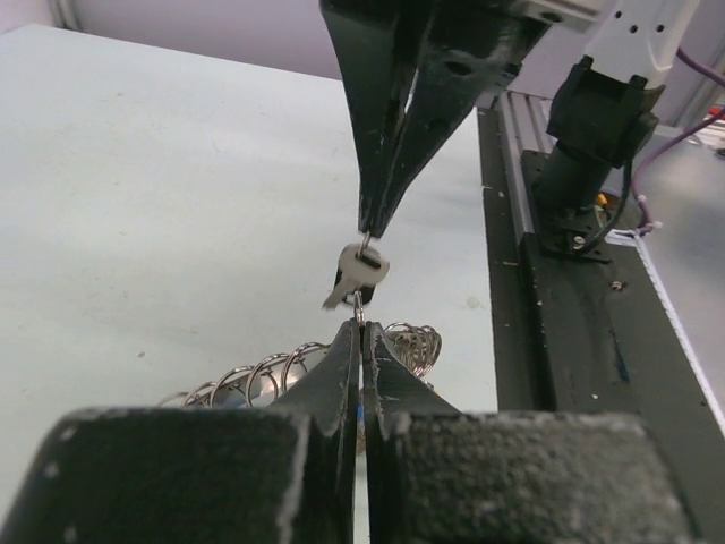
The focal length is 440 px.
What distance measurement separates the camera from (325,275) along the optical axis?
380mm

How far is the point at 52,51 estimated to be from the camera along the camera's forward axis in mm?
632

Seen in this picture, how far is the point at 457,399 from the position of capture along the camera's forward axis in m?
0.31

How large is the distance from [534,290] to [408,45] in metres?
0.31

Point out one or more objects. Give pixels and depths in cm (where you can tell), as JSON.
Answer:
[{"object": "black rail", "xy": [544, 340], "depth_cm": 35.3}, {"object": "keyring", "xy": [244, 380]}]

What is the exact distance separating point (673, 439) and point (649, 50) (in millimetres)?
299

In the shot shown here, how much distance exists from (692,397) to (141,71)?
2.427 feet

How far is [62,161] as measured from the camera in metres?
0.45

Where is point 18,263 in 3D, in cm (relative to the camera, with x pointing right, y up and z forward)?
(-27.4, 0.9, 34.5)

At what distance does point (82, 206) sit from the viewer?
0.40 metres

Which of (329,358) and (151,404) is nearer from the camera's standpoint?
(329,358)

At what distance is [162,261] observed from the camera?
1.204ft

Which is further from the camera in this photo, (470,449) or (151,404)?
(151,404)

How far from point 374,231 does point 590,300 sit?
26.5 cm

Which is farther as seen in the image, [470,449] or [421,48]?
[421,48]

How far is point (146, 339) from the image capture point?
0.31 meters

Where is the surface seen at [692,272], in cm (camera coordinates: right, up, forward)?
(33.0, 0.3, 44.3)

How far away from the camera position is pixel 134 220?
1.307 ft
